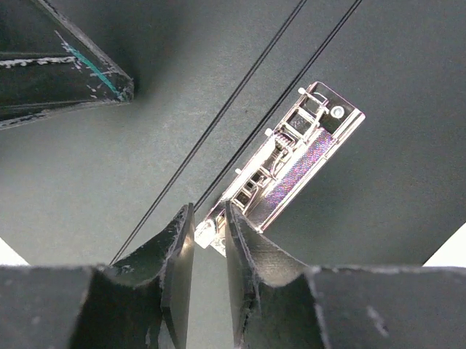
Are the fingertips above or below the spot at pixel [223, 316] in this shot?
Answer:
Above.
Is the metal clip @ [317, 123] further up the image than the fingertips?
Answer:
Yes.
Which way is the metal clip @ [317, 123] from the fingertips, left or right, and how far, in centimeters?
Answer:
5.1 cm to the right.
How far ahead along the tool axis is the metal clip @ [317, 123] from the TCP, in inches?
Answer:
1.2 in.
